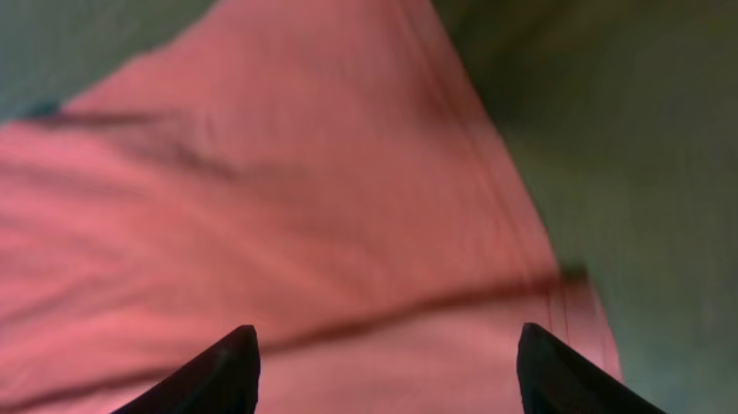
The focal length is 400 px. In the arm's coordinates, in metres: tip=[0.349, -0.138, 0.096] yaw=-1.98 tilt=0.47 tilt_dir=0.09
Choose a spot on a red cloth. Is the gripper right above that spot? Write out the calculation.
Red cloth: pixel (269, 186)
Spot straight below the gripper: (438, 277)
Offset right in the picture: about -0.093 m
Offset up in the picture: about 0.045 m
Picture right, in the arm's axes = (cos(yaw), sin(yaw)) = (cos(-1.98), sin(-1.98)) = (-0.398, -0.917)
Picture up, in the arm's axes = (-sin(yaw), cos(yaw)) = (0.917, -0.398)
Move = offset right * picture right + offset up * picture up = -0.093 * (-0.398, -0.917) + 0.045 * (0.917, -0.398) = (0.078, 0.067) m
Goal = tip + move = (0.349, -0.138) + (0.078, 0.067) = (0.427, -0.071) m
Length of the move = sqrt(0.078^2 + 0.067^2) = 0.103 m
Lined up (within 0.02 m)? 0.103 >= 0.02, so no
